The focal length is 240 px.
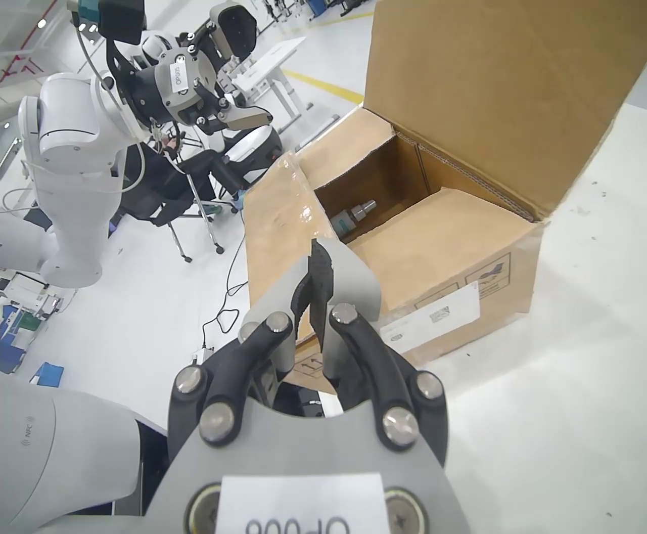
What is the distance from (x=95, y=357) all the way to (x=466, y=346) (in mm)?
2918

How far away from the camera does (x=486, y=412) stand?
226 mm

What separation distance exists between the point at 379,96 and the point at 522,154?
231 millimetres

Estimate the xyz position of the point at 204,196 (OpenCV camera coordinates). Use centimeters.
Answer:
(-92.6, -52.4, 204.3)

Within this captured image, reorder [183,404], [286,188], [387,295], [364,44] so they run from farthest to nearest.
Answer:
1. [364,44]
2. [286,188]
3. [387,295]
4. [183,404]

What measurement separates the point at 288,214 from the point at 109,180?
26.8 cm

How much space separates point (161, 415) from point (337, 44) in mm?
4541

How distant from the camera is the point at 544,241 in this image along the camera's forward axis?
26.9cm

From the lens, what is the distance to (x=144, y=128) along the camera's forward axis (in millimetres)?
273

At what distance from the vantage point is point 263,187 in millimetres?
374

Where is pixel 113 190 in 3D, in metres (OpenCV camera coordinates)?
(-0.297, -0.102, 0.351)

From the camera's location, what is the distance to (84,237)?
390 mm

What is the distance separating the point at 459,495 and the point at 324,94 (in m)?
3.063

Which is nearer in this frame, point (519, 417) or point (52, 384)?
point (519, 417)

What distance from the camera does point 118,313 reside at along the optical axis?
232.7cm

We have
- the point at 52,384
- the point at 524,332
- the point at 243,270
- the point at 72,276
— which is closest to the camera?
the point at 524,332

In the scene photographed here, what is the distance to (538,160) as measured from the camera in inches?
5.33

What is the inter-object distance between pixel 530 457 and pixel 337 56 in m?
3.920

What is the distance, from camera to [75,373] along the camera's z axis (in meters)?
2.136

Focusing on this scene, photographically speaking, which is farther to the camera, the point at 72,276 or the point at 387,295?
the point at 72,276

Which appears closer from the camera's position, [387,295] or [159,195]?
[387,295]

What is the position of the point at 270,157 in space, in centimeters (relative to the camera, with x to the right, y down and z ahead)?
(-40.2, -92.0, 220.3)

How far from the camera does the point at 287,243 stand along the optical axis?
26.5cm
